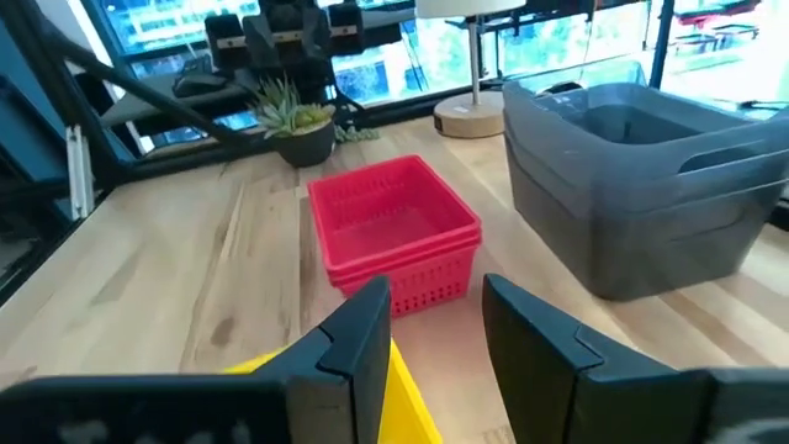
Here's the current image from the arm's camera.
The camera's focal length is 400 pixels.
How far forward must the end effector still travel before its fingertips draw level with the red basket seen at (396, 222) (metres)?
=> 0.295 m
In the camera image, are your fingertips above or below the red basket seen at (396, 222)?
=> Below
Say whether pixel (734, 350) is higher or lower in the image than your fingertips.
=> Lower
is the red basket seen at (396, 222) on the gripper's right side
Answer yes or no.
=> No
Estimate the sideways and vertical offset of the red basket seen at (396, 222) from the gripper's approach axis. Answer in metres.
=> Left by 0.016 m / down by 0.090 m
